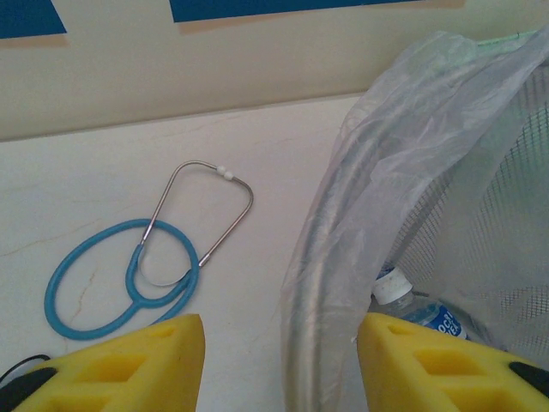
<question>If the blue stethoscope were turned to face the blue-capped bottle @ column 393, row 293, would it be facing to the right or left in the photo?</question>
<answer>Right.</answer>
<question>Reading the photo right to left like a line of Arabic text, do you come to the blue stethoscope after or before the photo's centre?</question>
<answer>After.</answer>
